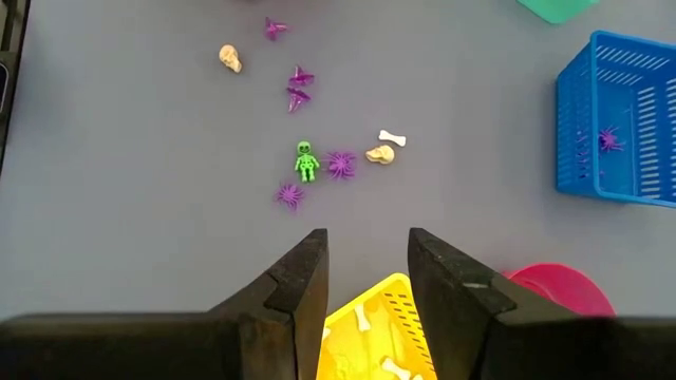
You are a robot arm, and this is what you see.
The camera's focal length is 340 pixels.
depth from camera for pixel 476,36 35.4 cm
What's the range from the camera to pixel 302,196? 30.1 cm
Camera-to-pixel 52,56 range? 29.2 cm
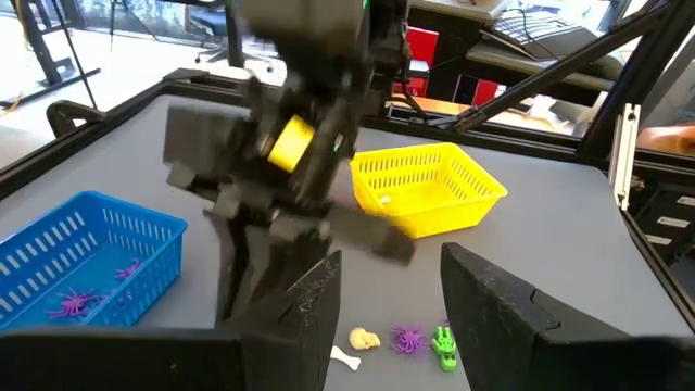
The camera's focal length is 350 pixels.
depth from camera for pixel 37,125 202.3 cm
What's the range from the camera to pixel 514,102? 52.8 cm
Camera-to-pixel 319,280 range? 7.7 cm
